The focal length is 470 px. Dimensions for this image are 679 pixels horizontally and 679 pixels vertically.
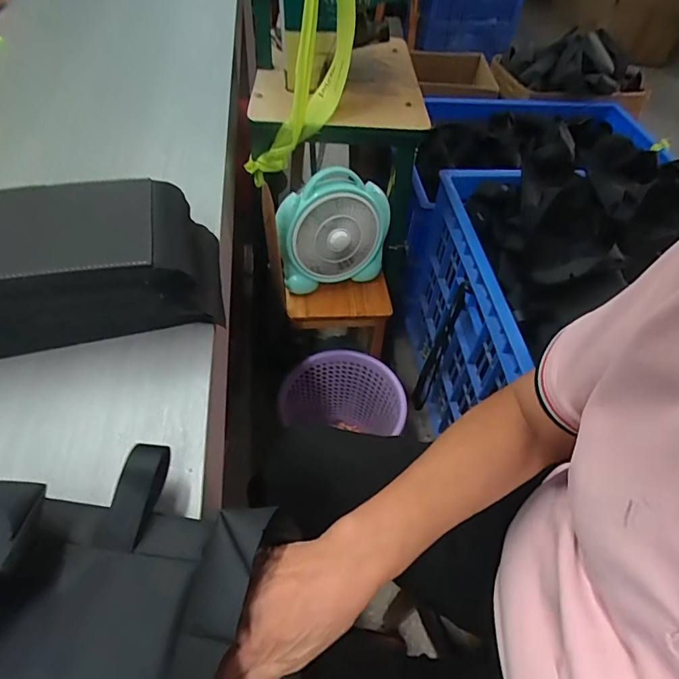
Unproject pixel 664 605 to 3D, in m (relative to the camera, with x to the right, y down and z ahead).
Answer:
(0.152, 0.125, 0.219)

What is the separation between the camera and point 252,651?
0.999 ft

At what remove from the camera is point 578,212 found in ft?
2.731

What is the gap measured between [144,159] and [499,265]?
0.835 m

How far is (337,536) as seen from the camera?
33.9cm

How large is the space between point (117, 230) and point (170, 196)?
0.078 m

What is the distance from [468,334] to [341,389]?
332 mm

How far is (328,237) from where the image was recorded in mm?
910

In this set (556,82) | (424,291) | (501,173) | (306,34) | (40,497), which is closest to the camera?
(40,497)

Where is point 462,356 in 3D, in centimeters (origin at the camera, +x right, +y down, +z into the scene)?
(25.8, 3.6, 98.1)

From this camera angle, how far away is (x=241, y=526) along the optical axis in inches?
13.05

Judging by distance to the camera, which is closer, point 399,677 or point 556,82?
point 399,677

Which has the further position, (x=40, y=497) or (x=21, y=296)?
(x=21, y=296)

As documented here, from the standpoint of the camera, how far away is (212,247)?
0.604 meters

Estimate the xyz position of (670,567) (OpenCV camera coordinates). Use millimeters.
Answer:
(152, 105, 215)

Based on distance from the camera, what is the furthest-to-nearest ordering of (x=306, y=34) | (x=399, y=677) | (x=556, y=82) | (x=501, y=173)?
(x=556, y=82)
(x=501, y=173)
(x=306, y=34)
(x=399, y=677)

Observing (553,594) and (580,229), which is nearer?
(553,594)

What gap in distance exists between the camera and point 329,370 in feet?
3.568

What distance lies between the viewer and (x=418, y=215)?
115.0 centimetres

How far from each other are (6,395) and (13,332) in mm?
62

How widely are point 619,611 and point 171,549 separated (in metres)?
0.298

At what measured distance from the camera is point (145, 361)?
1.624 ft

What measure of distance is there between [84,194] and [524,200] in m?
0.733
